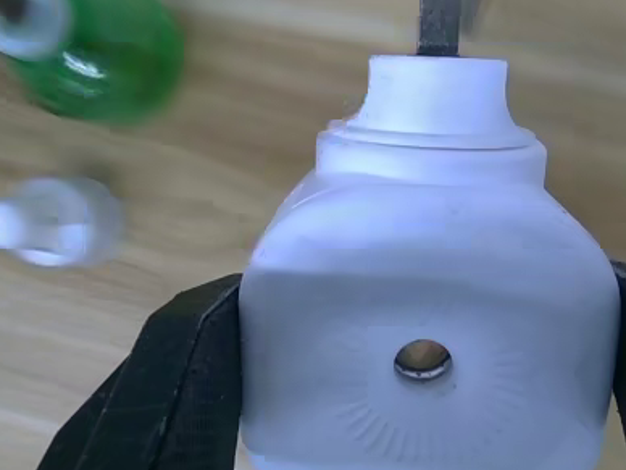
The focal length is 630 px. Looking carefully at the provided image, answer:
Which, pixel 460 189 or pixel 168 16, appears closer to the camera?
pixel 460 189

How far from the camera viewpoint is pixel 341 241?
86 millimetres

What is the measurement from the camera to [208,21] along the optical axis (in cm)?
20.2

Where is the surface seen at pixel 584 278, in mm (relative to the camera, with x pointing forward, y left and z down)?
(84, -37, 6)

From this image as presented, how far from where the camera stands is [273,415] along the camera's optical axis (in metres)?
0.095

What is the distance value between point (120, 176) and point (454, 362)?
0.151 meters

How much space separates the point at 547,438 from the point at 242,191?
132 millimetres

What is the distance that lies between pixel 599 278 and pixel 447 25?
44mm

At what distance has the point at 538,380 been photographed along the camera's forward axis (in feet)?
0.284

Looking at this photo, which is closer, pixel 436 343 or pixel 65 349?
pixel 436 343

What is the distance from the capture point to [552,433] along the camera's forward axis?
0.089 m

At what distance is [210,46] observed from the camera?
0.202 meters

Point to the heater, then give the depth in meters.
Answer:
[431,365], 0.091 meters

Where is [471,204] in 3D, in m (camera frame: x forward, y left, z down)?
(0.083, -0.021, -0.004)

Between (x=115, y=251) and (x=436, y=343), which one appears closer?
(x=436, y=343)

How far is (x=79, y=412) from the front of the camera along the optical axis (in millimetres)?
69

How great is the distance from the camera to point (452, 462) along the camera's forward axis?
91 mm
